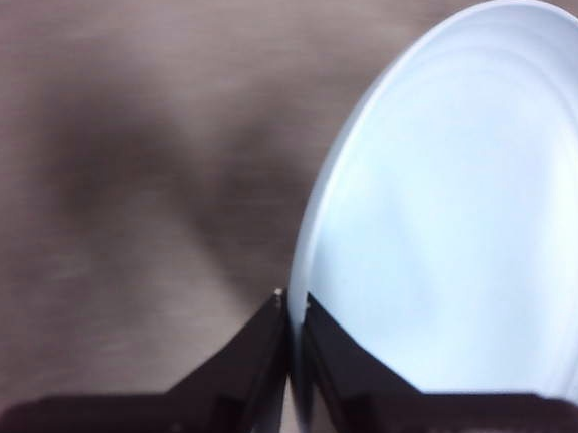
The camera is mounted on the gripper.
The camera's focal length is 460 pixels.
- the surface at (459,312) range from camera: 7 inches
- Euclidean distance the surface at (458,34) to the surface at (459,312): 4 inches
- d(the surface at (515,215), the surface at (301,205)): 5 inches
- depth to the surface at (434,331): 7 inches
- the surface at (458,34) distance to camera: 6 inches
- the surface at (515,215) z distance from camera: 8 inches
